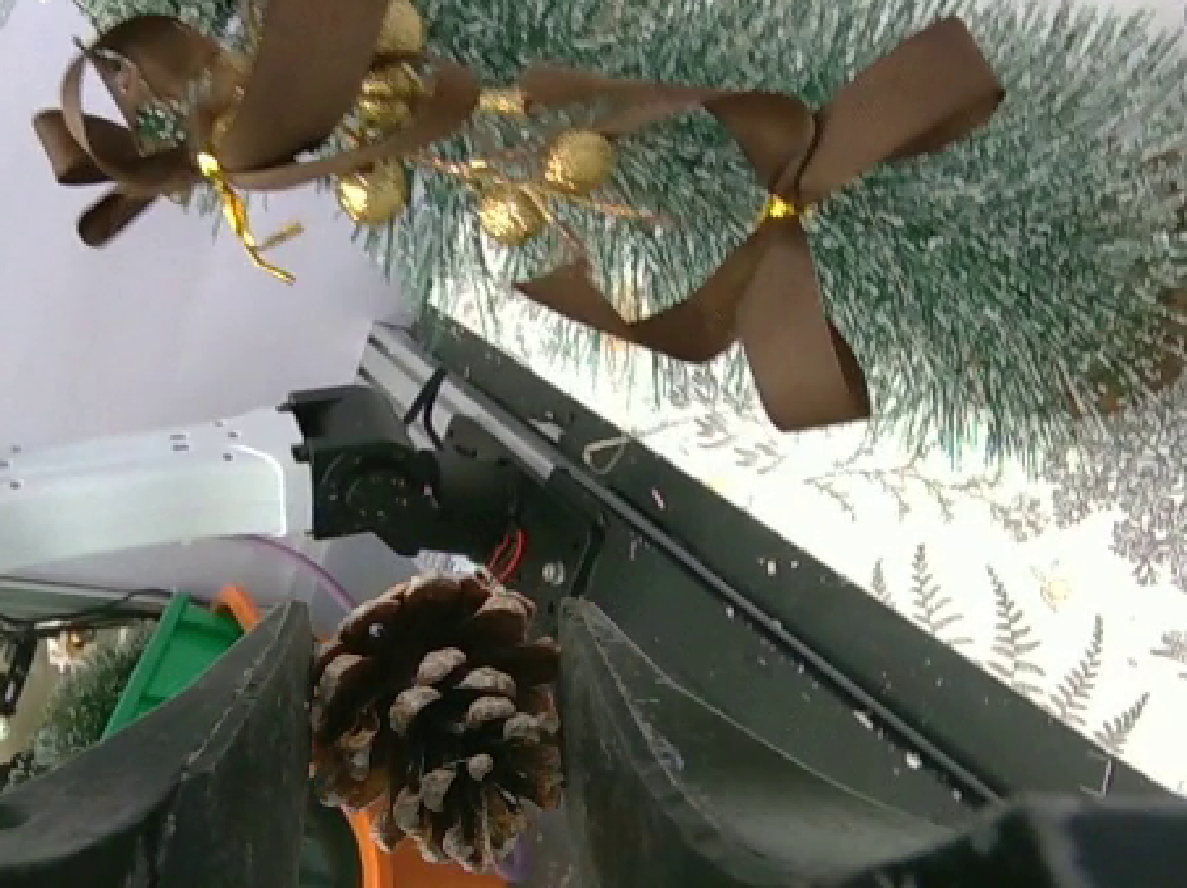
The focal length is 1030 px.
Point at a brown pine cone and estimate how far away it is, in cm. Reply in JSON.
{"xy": [436, 726], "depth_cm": 13.3}
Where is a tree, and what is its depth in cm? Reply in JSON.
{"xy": [999, 268], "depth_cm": 27.7}
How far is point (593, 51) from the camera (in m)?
0.235
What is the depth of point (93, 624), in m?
0.910
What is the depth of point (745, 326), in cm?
22.6
